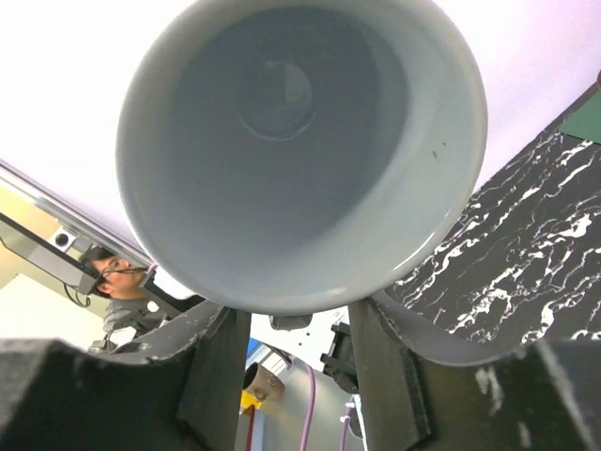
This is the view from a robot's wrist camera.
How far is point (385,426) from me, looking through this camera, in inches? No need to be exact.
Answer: about 3 in
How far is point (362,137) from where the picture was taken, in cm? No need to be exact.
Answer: about 12 cm
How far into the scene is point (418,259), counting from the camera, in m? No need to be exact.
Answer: about 0.10 m
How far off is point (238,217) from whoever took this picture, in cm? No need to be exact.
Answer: about 12 cm
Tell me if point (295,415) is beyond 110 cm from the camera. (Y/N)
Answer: N
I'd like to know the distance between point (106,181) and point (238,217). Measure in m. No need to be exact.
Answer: about 0.72 m
